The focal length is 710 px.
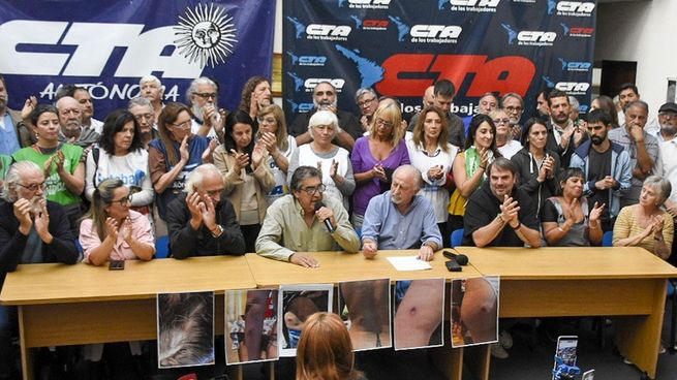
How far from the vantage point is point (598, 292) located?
4.27m

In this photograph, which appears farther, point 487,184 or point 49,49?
point 49,49

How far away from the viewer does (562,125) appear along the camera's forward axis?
5.83 meters

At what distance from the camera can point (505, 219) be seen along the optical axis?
4.33 m

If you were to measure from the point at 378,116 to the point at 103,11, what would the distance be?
2688 mm

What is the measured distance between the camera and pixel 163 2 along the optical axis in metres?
6.15

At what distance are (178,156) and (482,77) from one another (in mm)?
3530

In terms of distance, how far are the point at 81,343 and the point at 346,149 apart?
2577 millimetres

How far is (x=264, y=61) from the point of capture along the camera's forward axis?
21.3ft

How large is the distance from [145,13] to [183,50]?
1.42 feet

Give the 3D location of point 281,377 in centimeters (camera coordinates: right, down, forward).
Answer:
(-34, 113, 429)

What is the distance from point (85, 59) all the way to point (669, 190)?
4663mm

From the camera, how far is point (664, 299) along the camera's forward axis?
429cm

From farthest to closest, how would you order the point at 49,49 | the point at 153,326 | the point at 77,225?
the point at 49,49, the point at 77,225, the point at 153,326

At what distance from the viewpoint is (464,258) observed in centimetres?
412

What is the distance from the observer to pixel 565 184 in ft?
15.6

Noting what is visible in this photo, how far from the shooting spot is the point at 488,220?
454cm

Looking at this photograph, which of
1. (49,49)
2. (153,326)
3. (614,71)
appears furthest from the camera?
(614,71)

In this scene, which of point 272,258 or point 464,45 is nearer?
point 272,258

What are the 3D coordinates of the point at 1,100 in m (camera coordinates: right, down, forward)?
(-2.29, -0.61, 4.85)

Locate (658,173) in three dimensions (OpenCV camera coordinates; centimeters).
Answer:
(254, -13, 567)

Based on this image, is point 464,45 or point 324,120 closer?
point 324,120

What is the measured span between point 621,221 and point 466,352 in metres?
1.45
